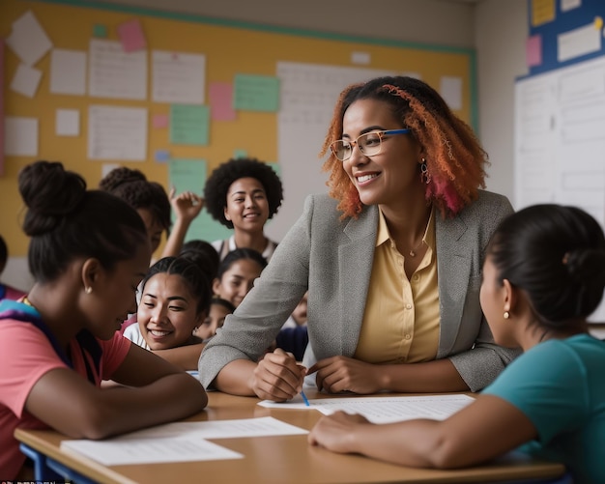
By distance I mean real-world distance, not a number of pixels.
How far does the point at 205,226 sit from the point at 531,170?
198cm

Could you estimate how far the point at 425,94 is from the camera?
6.55 ft

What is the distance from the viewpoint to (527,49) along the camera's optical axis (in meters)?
5.06

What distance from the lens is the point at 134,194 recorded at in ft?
10.5

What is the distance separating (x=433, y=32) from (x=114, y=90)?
7.11ft

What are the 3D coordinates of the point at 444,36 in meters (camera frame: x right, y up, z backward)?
(0.94, 1.37, -5.53)

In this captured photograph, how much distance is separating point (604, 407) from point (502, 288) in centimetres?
25

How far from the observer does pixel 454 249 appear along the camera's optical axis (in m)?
1.94

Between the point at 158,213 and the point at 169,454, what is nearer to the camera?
the point at 169,454

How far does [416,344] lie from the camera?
6.30ft

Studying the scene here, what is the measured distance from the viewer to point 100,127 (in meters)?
4.61

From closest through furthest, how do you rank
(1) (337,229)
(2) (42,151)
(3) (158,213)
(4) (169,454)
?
1. (4) (169,454)
2. (1) (337,229)
3. (3) (158,213)
4. (2) (42,151)

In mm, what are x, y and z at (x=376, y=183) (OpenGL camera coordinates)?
(172, 137, -1928)

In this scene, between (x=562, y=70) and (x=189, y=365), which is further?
(x=562, y=70)

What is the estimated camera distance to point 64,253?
1443 mm

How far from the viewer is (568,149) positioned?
468cm

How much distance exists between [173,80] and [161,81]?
2.7 inches

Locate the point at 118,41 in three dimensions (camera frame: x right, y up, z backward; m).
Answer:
(-1.03, 1.13, -4.66)

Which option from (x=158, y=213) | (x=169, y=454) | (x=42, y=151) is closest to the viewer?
(x=169, y=454)

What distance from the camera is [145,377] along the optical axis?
5.57 ft

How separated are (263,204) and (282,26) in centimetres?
201

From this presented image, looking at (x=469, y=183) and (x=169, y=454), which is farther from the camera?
(x=469, y=183)

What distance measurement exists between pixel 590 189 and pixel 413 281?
2.88m
